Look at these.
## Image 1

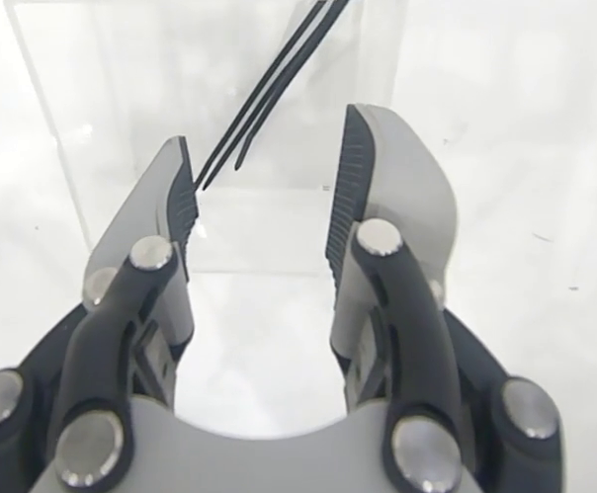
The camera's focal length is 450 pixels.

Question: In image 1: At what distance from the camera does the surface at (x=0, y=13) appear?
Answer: 12.5 centimetres

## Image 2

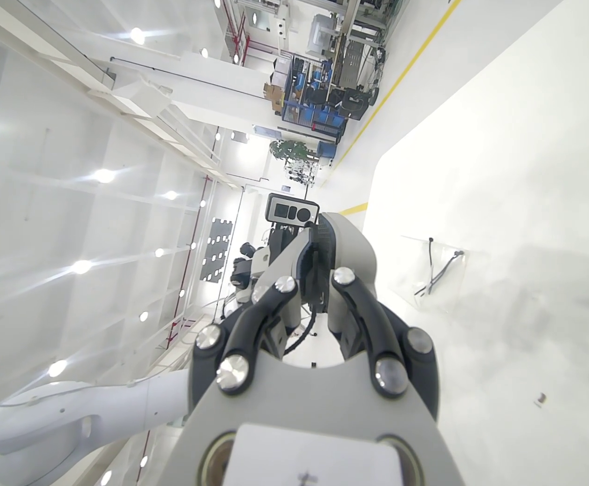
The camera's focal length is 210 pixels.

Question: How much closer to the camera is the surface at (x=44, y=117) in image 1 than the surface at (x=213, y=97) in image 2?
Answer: 537.0 centimetres

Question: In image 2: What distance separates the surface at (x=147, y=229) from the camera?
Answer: 864.6 centimetres

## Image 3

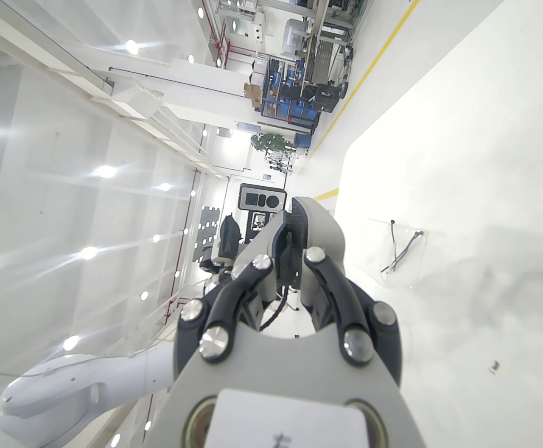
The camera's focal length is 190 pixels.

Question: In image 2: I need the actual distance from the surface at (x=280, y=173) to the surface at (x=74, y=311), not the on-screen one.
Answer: 764.6 centimetres

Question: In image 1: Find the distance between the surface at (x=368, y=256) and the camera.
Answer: 7.9 centimetres

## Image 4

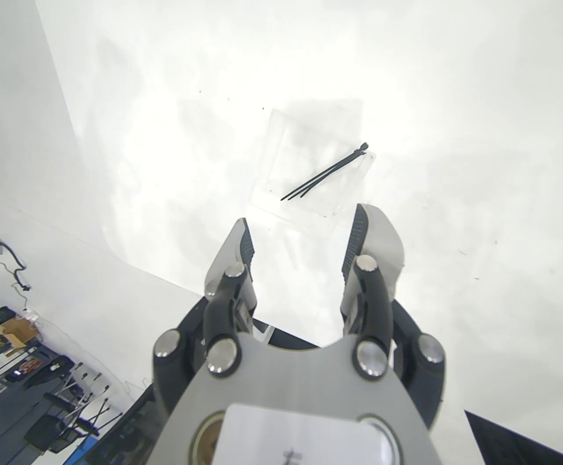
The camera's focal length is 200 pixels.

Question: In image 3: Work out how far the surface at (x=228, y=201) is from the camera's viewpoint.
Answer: 954.0 centimetres

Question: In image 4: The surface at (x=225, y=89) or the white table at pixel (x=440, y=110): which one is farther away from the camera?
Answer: the surface at (x=225, y=89)

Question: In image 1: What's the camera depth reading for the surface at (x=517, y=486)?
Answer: 8.1 centimetres

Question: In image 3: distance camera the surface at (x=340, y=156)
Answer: 290.6 centimetres

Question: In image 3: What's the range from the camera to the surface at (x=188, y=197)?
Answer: 978.0 centimetres

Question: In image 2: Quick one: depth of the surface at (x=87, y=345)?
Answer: 692.8 centimetres

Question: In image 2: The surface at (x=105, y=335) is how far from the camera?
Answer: 745.5 centimetres

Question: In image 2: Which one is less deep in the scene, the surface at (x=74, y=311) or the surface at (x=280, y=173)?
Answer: the surface at (x=74, y=311)

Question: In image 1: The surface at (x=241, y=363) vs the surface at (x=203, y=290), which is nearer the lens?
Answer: the surface at (x=203, y=290)

